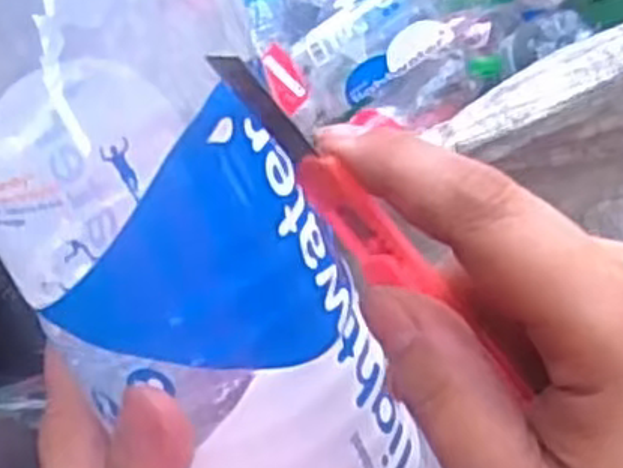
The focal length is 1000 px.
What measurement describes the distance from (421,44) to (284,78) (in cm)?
11.3

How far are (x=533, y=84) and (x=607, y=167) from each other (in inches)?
6.87

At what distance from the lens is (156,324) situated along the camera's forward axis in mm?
242

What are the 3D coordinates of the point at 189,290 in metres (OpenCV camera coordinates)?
(-0.029, 0.013, 0.240)

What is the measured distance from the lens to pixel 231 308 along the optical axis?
0.24 m

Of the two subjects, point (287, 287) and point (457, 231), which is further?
point (287, 287)

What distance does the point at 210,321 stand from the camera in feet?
0.80

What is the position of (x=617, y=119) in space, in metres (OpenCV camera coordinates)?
(0.168, -0.064, 0.556)

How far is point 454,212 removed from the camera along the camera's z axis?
18.6cm

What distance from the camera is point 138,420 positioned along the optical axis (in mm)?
228

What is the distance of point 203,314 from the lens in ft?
0.80

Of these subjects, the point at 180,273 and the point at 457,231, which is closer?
the point at 457,231

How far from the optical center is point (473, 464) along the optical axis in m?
0.19

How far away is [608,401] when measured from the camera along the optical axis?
178mm

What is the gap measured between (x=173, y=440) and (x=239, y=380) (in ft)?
0.07

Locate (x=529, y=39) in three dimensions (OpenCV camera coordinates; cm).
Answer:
(17.5, -15.7, 81.0)

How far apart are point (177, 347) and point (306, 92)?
581 millimetres

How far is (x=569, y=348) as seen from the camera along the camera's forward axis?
18.0 cm

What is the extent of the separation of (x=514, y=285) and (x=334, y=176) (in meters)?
0.04

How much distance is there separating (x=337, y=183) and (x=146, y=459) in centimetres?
8.0
